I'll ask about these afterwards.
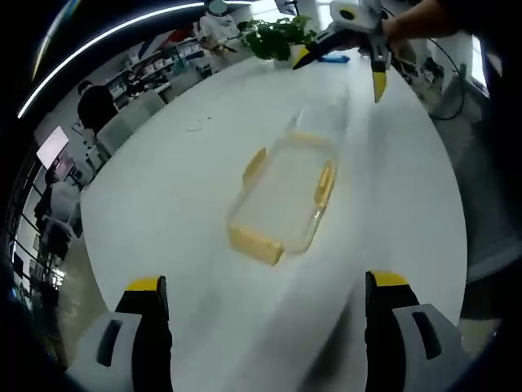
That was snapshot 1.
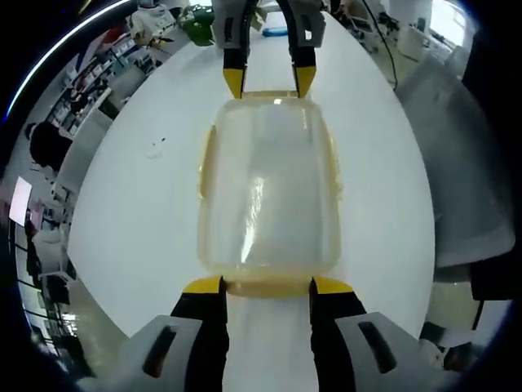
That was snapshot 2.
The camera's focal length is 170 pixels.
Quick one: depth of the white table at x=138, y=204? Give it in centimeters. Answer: I'd estimate 30.9 centimeters.
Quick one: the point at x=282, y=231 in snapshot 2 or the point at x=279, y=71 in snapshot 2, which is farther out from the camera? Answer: The more distant is the point at x=279, y=71 in snapshot 2.
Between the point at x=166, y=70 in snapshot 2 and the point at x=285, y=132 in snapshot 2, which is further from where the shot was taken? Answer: the point at x=166, y=70 in snapshot 2
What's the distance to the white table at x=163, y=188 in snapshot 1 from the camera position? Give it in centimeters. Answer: About 29.4 centimeters from the camera.
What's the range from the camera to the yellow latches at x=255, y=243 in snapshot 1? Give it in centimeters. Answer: Close to 18.0 centimeters.
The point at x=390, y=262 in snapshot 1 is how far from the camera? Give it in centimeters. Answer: Roughly 13.8 centimeters.
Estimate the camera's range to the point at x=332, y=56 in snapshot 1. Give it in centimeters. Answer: Estimated at 64.3 centimeters.
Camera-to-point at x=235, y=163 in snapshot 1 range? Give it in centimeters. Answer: Maybe 28.1 centimeters.
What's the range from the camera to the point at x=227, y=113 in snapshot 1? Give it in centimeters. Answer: It's about 41.9 centimeters away.
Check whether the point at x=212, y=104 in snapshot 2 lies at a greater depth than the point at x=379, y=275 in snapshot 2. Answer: yes
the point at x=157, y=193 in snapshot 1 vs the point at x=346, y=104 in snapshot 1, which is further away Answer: The point at x=346, y=104 in snapshot 1 is farther.
